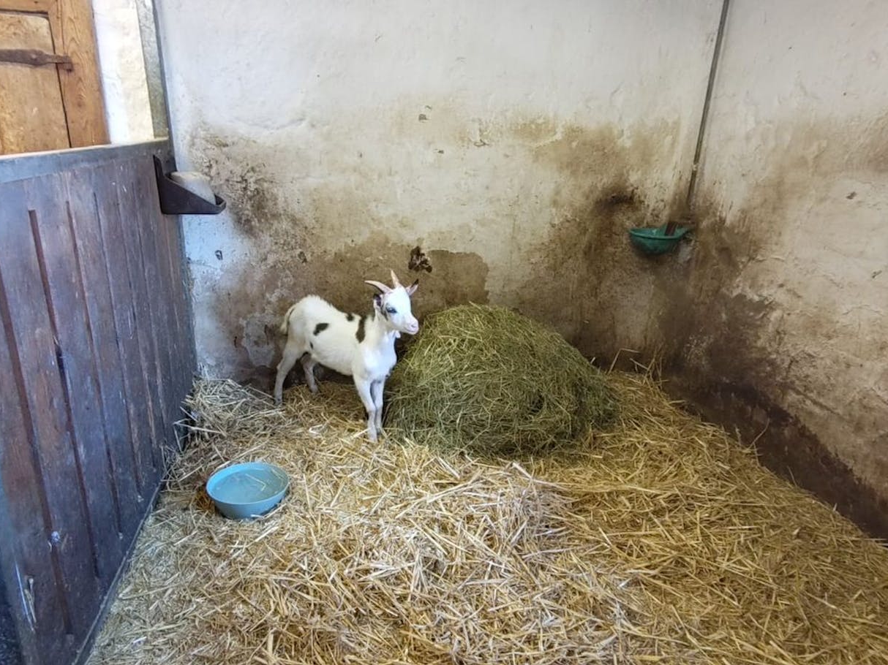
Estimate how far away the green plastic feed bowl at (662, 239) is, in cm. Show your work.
Opposite edges: (628, 235), (689, 233)
Physical span ~ 35.5 cm
Apparent span = sqrt((689 - 628)**2 + (235 - 233)**2) = 61 px
Focal length ~ 570 px
Distance = focal length * physical span / apparent span = 570 * 35.5 / 61 = 331.7 cm
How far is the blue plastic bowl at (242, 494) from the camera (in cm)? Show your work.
Opposite edges: (205, 489), (288, 489)
Physical span ~ 36.9 cm
Apparent span = 288 - 205 = 83 px
Distance = focal length * physical span / apparent span = 570 * 36.9 / 83 = 253.4 cm
